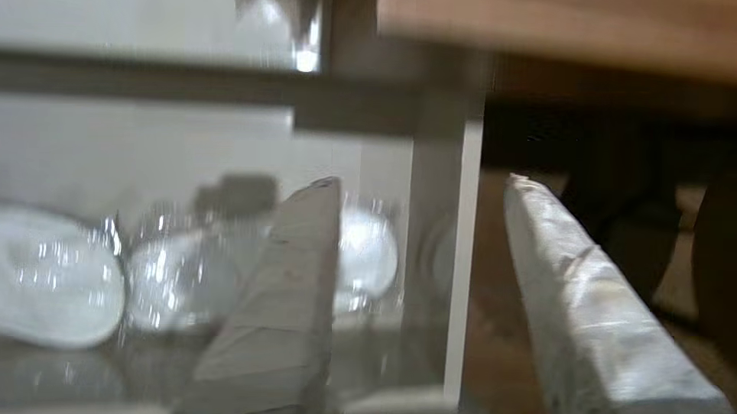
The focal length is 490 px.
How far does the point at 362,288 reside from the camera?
507 millimetres

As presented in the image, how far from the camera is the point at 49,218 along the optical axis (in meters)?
0.447

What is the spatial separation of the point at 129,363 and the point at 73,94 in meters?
0.258

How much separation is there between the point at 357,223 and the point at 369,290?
0.074 meters

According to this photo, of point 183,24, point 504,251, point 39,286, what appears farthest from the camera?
point 504,251

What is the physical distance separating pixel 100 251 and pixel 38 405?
0.136m

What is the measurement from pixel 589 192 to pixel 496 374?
1.443ft

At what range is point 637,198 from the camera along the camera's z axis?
3.427ft

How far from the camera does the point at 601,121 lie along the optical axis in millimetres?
1000

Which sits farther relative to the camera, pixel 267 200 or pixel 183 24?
pixel 267 200

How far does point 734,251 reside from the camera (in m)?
0.525

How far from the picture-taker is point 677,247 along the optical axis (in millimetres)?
1078

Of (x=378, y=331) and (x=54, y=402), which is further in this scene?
(x=378, y=331)

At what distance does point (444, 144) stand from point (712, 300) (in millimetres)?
411

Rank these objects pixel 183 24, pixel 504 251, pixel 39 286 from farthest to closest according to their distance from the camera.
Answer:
pixel 504 251 → pixel 39 286 → pixel 183 24

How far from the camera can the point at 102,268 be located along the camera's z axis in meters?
0.456

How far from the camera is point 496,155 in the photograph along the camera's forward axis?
0.971 m

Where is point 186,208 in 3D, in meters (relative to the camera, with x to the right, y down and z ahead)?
(-0.181, 0.002, 0.498)

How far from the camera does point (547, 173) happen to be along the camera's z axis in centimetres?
99.6

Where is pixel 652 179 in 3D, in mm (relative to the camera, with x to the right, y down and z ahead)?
(617, -60, 1044)

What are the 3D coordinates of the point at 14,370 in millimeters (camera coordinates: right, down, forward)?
(-303, 140, 423)

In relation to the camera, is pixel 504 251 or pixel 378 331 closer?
pixel 378 331

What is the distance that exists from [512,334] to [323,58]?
34.98 inches
